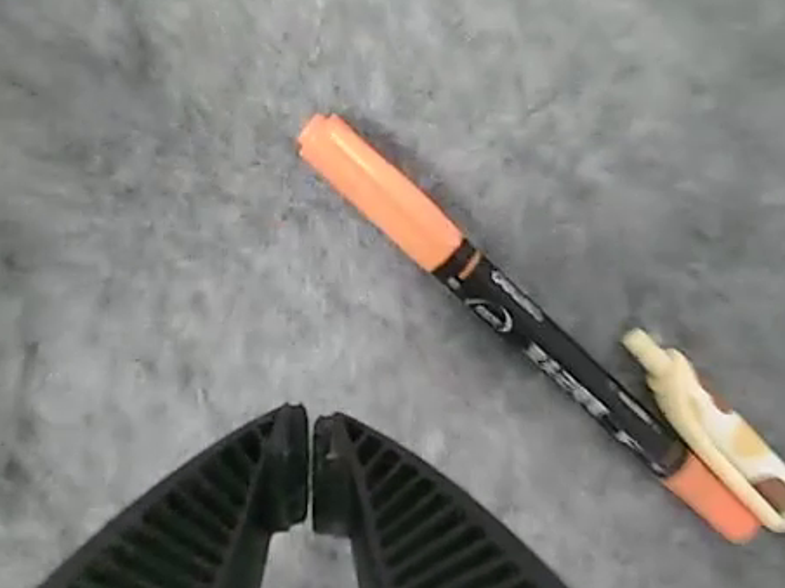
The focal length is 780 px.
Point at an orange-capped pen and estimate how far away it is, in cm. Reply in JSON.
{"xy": [389, 200], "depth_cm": 17.0}
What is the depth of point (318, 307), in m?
0.18
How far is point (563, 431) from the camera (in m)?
0.19
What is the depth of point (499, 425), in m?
0.19
